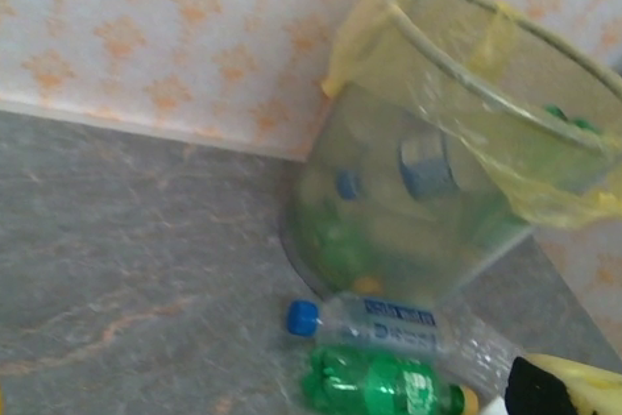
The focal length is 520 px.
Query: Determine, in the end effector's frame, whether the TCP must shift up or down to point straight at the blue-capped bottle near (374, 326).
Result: down
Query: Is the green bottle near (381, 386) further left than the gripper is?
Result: no
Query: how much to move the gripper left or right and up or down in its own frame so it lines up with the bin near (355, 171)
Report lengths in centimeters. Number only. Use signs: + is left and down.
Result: -9.6, 11.9
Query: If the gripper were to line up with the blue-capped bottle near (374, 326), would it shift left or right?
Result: right
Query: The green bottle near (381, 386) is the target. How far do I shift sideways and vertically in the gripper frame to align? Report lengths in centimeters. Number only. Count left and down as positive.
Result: -11.1, 26.1
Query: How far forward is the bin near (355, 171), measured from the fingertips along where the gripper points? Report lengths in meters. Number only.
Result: 0.369
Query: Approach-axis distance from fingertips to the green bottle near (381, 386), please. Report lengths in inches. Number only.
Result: 9.8
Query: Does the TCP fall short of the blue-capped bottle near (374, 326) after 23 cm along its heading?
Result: yes
